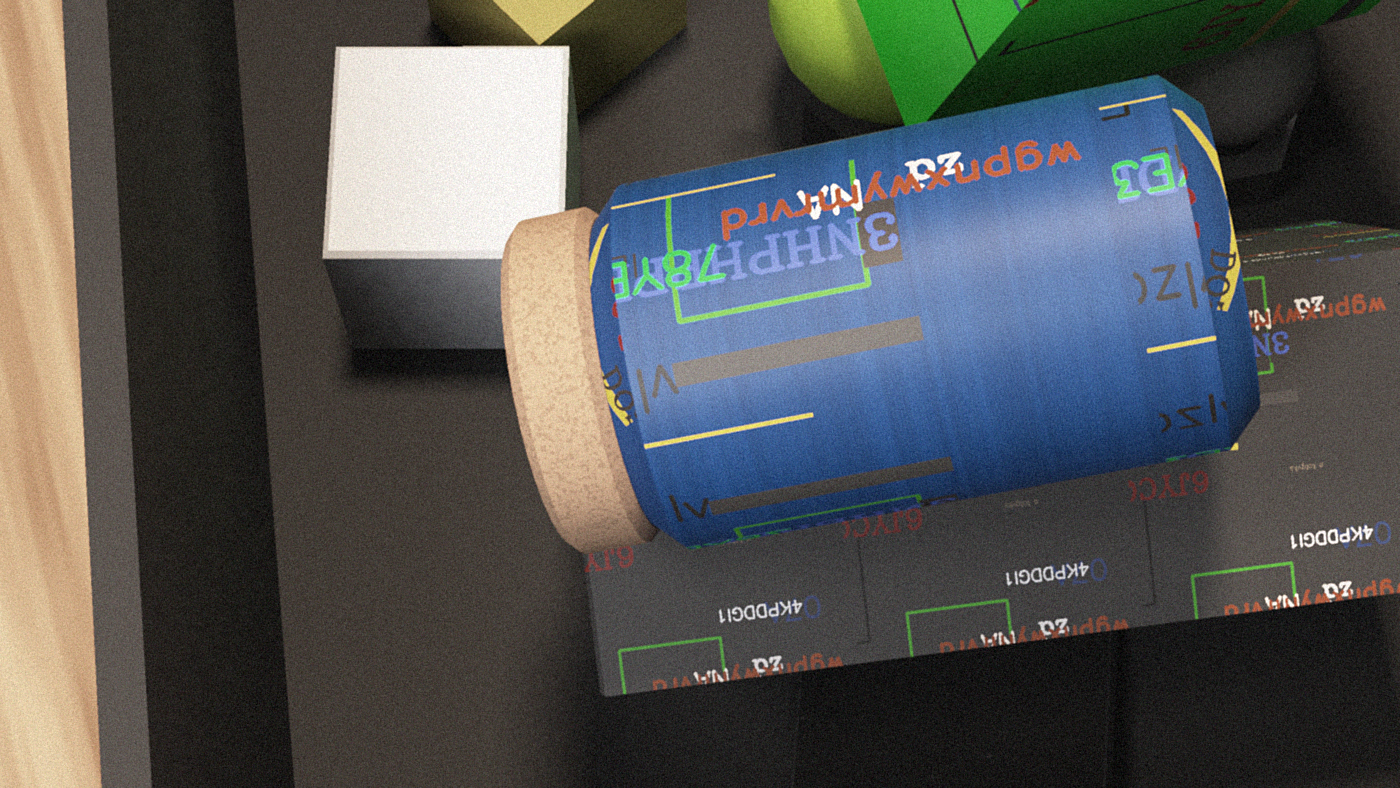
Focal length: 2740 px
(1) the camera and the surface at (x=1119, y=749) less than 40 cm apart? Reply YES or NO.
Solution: NO
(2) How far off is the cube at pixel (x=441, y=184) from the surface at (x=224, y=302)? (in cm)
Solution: That's roughly 5.3 cm.
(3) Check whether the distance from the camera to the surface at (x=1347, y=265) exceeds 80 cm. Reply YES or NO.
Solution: NO
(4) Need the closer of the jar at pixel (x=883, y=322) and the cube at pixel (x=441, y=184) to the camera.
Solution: The jar, it seems.
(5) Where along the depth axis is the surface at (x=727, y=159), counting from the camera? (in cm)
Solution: The depth is 64.4 cm.
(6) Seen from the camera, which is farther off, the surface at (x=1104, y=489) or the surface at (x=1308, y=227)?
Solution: The surface at (x=1308, y=227) is more distant.
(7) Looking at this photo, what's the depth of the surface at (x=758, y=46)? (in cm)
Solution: Around 65.6 cm.
